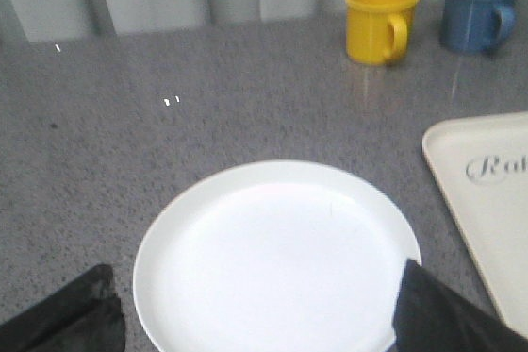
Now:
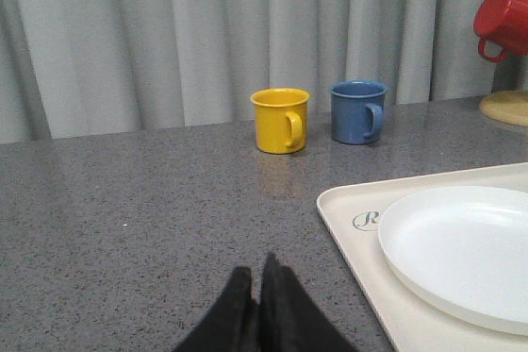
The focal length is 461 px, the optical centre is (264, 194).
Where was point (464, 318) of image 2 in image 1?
out of view
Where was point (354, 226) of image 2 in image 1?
[468, 176]
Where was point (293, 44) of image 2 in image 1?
out of view
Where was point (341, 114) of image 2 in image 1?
[457, 14]
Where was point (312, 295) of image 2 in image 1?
hidden
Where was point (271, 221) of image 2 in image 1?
[364, 162]
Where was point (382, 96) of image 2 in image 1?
out of view
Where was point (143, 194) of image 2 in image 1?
[217, 116]
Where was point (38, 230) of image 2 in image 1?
[108, 157]
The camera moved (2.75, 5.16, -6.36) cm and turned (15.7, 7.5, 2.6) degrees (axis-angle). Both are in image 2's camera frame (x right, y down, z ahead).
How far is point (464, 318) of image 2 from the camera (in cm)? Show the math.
Same point in image 1: out of view, so can't triangulate
Estimated depth ≈ 31.6 cm
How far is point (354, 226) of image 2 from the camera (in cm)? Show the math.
Same point in image 1: (468, 176)
Lens distortion: small
Without the rotation = (468, 176) rotated by (-15.7, -7.5, -2.6) degrees = (405, 294)
Disparity in y = 294 − 226 = 68 px
Pixels from centre = 294 − 194 = 100 px
Depth = (focal length × move down − pixels from centre × move ahead) / disparity = (461 × 5.16 − 100 × (-6.36)) / 68 = (2378.76 − (-636)) / 68 = 3014.76 / 68 = 44.3 cm
